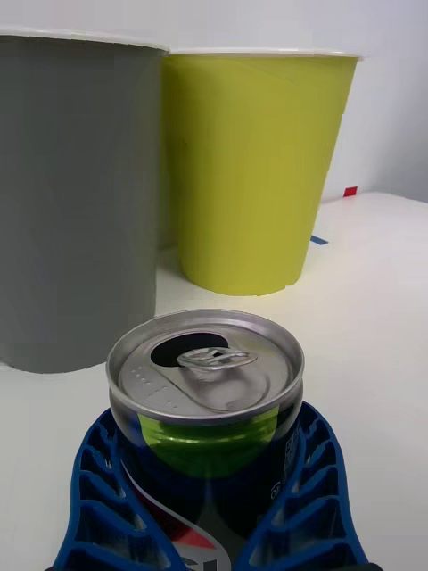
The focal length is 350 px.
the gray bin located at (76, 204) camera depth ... 22.5 centimeters
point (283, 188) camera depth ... 33.5 centimeters
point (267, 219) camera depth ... 35.0 centimeters
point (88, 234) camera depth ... 24.0 centimeters
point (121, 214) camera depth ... 25.0 centimeters
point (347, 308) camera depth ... 37.5 centimeters
